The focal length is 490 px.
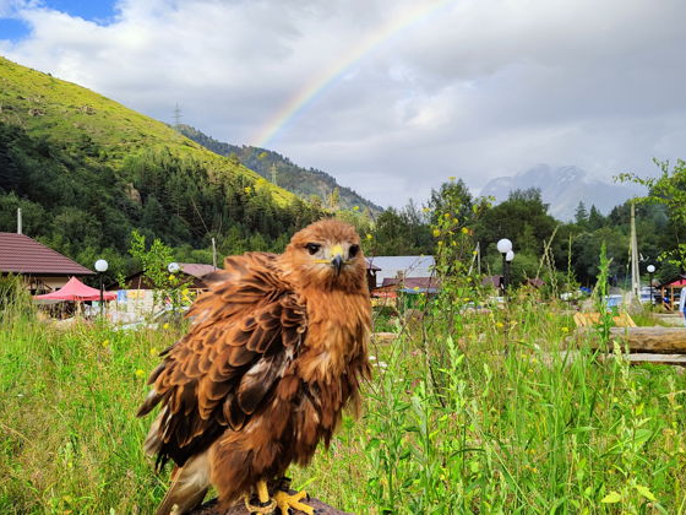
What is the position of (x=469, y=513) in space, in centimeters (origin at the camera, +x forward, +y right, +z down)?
(162, 42, 85)

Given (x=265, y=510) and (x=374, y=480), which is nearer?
(x=374, y=480)

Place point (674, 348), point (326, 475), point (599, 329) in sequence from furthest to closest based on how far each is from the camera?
point (674, 348)
point (326, 475)
point (599, 329)

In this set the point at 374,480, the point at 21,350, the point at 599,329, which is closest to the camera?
the point at 374,480

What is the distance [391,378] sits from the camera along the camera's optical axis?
189cm

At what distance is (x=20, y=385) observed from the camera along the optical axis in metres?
4.74

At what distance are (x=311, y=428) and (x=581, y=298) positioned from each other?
12.6ft

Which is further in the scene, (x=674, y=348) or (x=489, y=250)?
(x=489, y=250)

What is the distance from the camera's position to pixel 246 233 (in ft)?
103

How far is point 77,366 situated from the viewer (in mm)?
4917

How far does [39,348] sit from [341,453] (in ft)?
15.9

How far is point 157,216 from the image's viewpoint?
58.2 meters

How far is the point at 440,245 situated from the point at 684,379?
3603 millimetres

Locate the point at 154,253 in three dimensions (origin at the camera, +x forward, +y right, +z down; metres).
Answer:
(8.45, -3.23, -0.07)

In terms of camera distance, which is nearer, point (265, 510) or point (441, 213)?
point (265, 510)

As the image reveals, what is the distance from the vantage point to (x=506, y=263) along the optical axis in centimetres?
866

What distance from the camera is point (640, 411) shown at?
1.57m

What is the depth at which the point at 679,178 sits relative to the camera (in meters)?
17.1

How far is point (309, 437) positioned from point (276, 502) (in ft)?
1.49

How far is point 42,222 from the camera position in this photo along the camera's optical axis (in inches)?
1780

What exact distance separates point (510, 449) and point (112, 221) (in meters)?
56.9

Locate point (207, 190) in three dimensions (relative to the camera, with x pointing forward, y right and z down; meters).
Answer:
(57.91, -15.95, -7.87)

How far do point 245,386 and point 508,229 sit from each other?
8079cm
